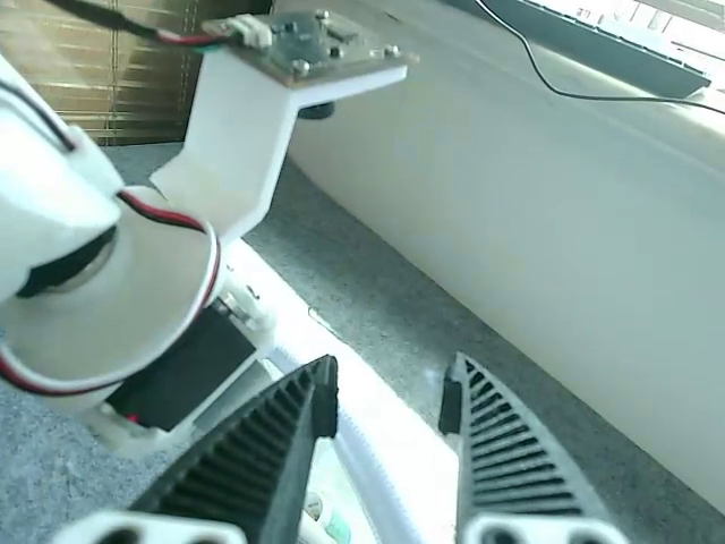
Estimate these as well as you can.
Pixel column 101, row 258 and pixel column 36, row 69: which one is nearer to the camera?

pixel column 101, row 258

